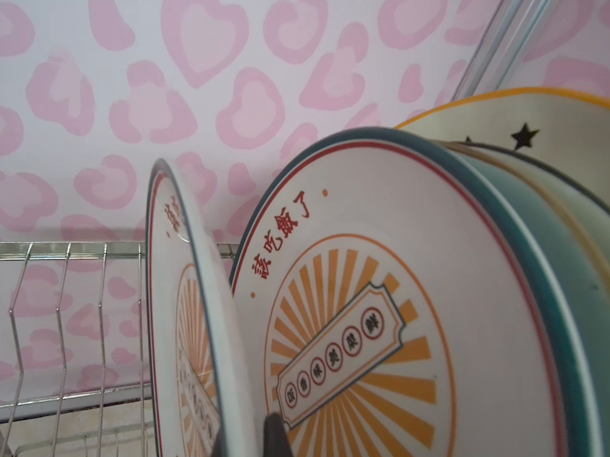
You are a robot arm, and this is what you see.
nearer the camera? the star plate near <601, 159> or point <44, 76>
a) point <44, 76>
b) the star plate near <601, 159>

b

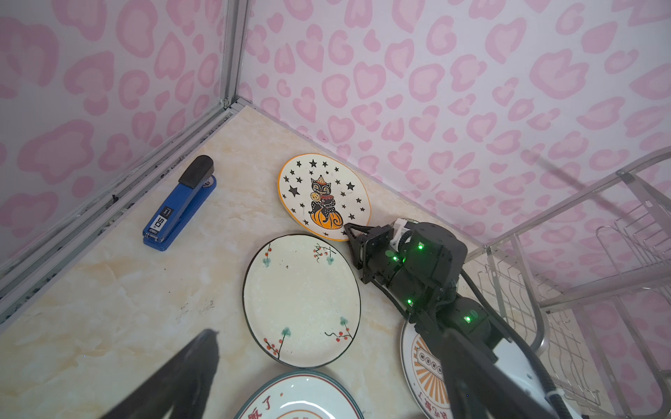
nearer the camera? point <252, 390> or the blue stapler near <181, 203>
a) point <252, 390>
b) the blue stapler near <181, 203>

a

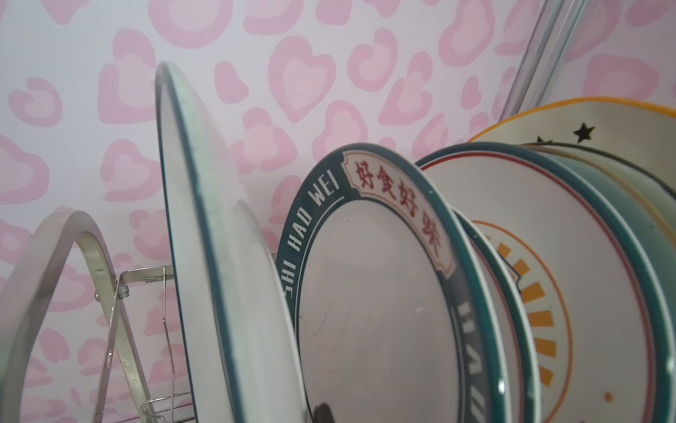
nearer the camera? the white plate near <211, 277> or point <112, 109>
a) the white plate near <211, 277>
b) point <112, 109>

a

